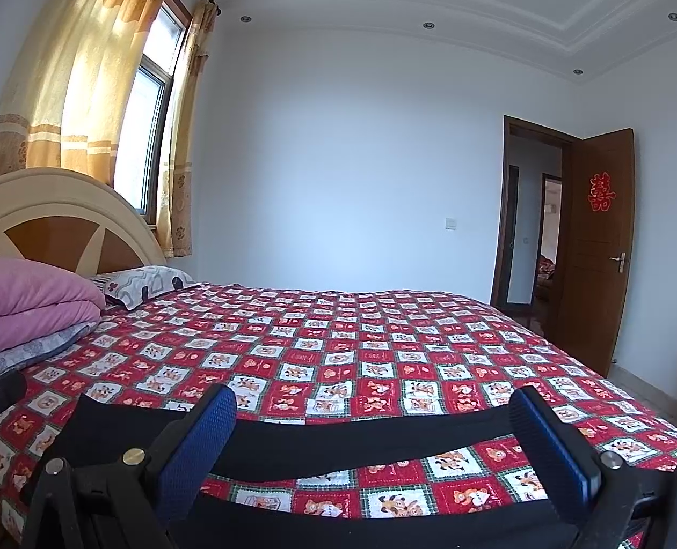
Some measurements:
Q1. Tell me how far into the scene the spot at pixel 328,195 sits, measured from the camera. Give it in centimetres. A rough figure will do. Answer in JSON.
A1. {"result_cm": 254}

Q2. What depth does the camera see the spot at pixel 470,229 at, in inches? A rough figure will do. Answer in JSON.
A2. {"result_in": 100}

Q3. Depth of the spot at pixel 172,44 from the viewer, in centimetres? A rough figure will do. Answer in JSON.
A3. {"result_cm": 168}

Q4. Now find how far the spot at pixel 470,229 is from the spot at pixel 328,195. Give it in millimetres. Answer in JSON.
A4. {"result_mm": 1185}

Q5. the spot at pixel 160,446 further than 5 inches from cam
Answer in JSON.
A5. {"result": false}

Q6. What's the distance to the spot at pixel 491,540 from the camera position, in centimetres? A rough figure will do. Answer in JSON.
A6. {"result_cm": 25}

